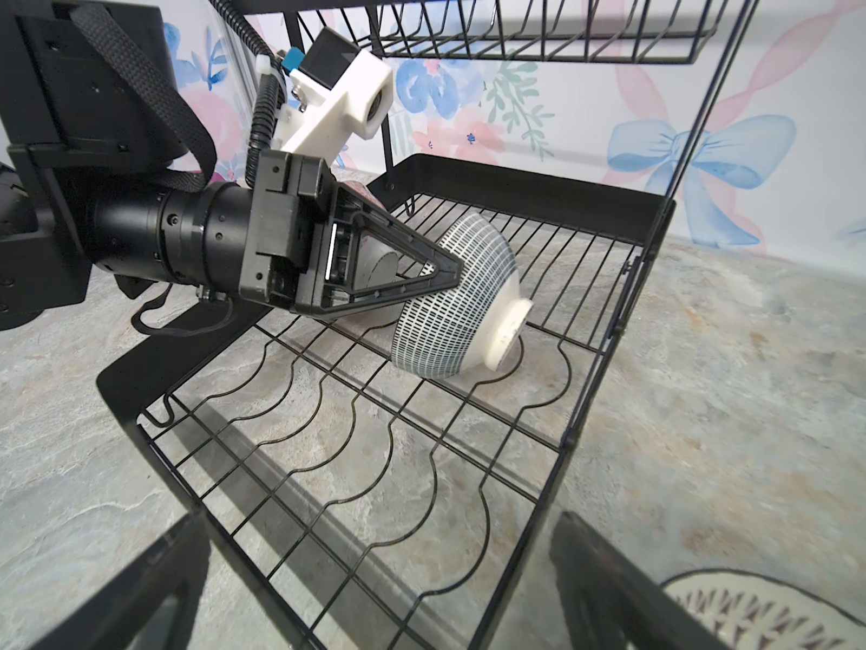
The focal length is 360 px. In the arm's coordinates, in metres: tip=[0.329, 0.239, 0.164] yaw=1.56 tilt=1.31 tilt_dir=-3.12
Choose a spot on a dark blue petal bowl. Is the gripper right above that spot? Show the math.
Dark blue petal bowl: pixel (460, 304)
Where the gripper would land: below the picture
Gap right in the picture: about 0.039 m
Gap up in the picture: about 0.130 m
Picture right, in the arm's axes = (cos(yaw), sin(yaw)) = (cos(1.56), sin(1.56)) = (0.011, 1.000)
Picture up, in the arm's axes = (-sin(yaw), cos(yaw)) = (-1.000, 0.011)
Move = gap right * picture right + gap up * picture up = 0.039 * (0.011, 1.000) + 0.130 * (-1.000, 0.011) = (-0.130, 0.040) m
New position = tip + move = (0.329, 0.239) + (-0.130, 0.040) = (0.199, 0.279) m
Length of the move = sqrt((-0.130)^2 + 0.040^2) = 0.136 m
Lined up (within 0.02 m)? 0.136 >= 0.02, so no
